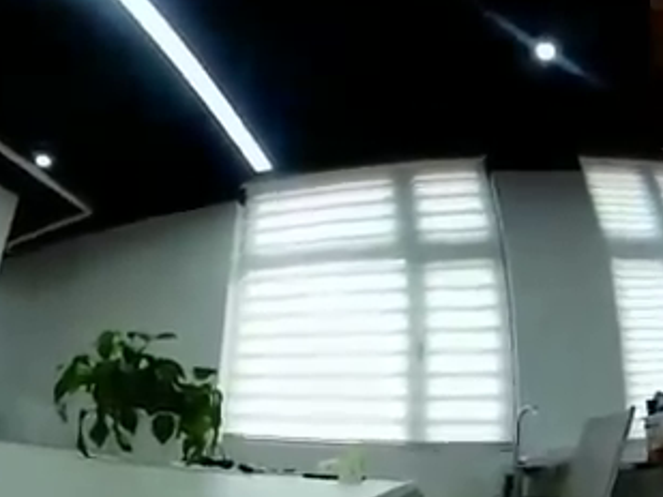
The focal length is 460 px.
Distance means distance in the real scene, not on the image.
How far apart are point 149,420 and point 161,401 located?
58 mm

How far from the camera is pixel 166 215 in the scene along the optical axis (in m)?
3.428

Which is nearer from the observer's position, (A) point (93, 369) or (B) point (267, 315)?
(A) point (93, 369)

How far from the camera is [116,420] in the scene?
0.879 m

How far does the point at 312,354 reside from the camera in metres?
2.619

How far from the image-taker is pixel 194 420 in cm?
93.1

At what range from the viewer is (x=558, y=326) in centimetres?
229.6

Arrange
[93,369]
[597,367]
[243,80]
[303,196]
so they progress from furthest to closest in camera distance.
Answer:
1. [303,196]
2. [243,80]
3. [597,367]
4. [93,369]

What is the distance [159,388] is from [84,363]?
22.1 cm

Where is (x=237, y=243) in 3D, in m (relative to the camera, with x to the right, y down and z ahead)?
(-0.649, -0.042, 3.112)

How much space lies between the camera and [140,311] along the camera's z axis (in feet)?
9.951

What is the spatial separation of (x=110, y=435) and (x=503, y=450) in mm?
1961

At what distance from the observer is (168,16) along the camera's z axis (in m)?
1.855

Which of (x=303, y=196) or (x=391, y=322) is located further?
(x=303, y=196)

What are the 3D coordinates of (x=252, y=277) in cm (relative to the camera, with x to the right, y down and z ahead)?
(-52.8, 19.2, 299.3)

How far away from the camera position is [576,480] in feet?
4.481

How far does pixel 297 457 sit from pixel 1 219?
2.816m

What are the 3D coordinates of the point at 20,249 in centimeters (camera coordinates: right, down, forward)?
(-314.6, -13.9, 389.2)

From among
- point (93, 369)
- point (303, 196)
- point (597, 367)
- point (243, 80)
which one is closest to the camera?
point (93, 369)

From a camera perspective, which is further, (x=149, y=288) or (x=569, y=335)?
(x=149, y=288)

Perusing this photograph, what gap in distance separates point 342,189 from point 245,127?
2.752 feet

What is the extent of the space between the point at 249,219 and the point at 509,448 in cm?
226.8

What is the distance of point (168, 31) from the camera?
1.893 meters
